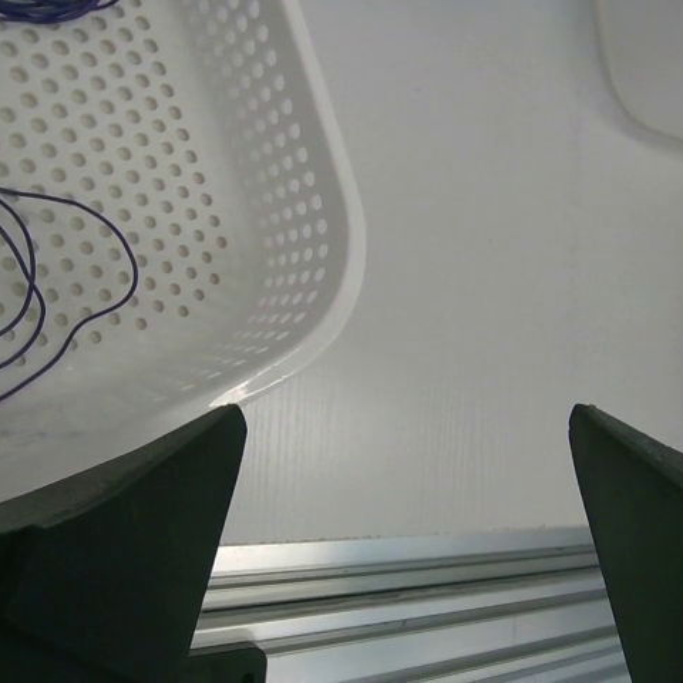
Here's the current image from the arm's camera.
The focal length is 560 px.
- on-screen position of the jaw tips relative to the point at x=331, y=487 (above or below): Above.
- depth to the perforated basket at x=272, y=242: 11.7 in.
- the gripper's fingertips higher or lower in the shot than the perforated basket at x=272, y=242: Lower.
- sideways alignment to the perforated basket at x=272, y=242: Left by 2.8 in.
